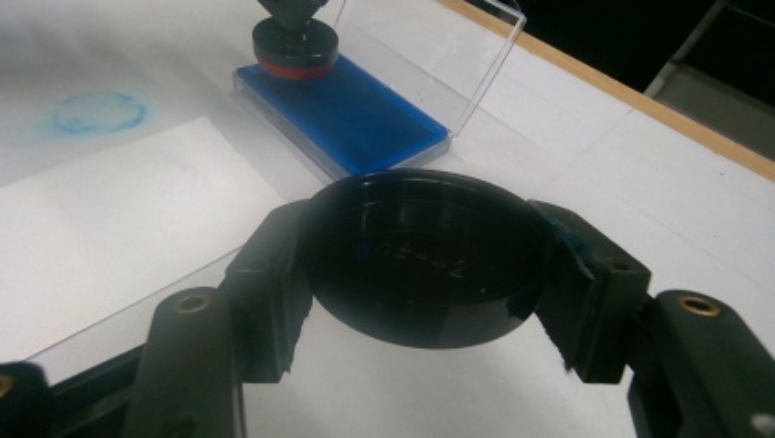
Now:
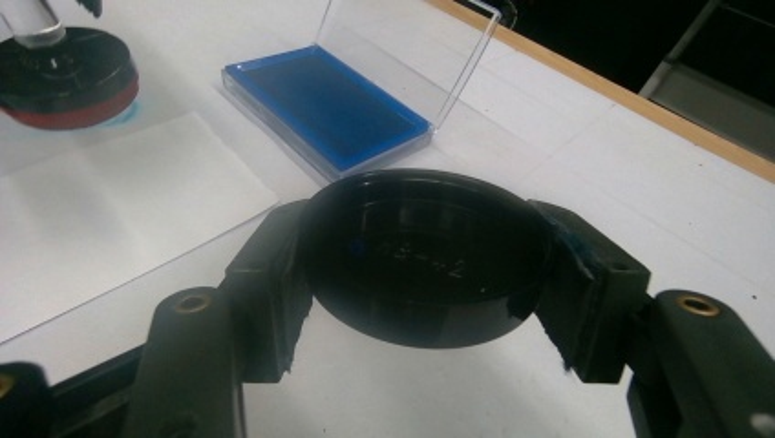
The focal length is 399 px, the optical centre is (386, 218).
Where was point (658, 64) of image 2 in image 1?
[663, 65]
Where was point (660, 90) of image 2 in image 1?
[664, 91]
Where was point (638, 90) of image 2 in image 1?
[644, 91]
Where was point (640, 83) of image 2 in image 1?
[645, 83]
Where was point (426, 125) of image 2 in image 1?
[445, 132]
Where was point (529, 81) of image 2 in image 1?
[544, 85]
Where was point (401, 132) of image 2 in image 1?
[419, 139]
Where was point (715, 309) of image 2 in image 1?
on the gripper
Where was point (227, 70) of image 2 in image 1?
[238, 72]
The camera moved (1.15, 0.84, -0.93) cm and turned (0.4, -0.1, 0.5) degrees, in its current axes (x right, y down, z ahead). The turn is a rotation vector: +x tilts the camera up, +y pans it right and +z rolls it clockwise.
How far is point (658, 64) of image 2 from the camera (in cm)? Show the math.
Match in image 1: (663, 65)
Lens distortion: small
Without the rotation = (663, 65) rotated by (-0.4, 0.1, -0.5) degrees = (662, 66)
Parallax in x = 662 - 658 = 4 px, too small to triangulate
Estimated depth ≈ 141.0 cm
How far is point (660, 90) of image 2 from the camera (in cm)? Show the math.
Match in image 1: (664, 91)
Lens distortion: small
Without the rotation = (664, 91) rotated by (-0.4, 0.1, -0.5) degrees = (663, 91)
Parallax in x = 663 - 660 = 3 px, too small to triangulate
Estimated depth ≈ 144.2 cm
